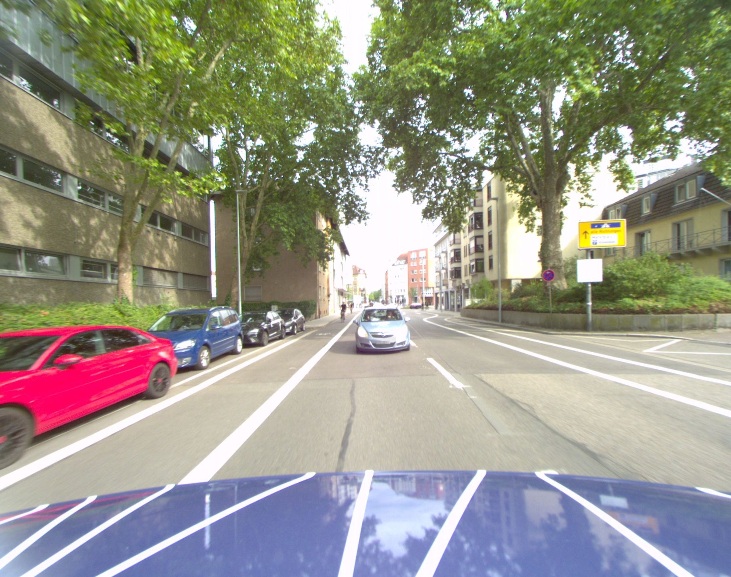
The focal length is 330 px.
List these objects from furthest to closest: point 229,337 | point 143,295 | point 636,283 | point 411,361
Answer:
point 143,295
point 636,283
point 229,337
point 411,361

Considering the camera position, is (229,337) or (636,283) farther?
(636,283)

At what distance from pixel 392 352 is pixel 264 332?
5.61m

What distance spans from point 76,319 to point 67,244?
24.4 feet

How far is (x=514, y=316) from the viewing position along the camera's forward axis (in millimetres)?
20826

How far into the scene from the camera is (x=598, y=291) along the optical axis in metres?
15.5

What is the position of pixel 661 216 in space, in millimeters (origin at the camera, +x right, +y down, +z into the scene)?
(23604, -5697, 26473)

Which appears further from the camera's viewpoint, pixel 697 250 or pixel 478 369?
pixel 697 250

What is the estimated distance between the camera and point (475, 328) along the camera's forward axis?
20.6 meters

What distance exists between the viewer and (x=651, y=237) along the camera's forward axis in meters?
27.7

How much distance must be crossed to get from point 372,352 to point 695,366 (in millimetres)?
8237

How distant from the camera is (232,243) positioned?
3393 centimetres

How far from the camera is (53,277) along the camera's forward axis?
14.9 metres

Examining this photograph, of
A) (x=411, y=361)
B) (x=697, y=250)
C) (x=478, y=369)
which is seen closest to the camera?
(x=478, y=369)

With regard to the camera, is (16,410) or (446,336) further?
(446,336)

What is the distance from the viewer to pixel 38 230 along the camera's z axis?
46.2 feet

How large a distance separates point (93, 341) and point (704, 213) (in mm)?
33631

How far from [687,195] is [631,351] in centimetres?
2235

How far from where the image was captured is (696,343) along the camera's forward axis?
1176 cm

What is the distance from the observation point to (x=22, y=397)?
12.3 ft

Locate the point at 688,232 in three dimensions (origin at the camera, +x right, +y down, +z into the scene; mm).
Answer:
(23981, -4112, 24533)

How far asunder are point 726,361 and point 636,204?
27.8m

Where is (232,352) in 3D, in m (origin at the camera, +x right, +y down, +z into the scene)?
(-4.33, 2.08, 10.73)
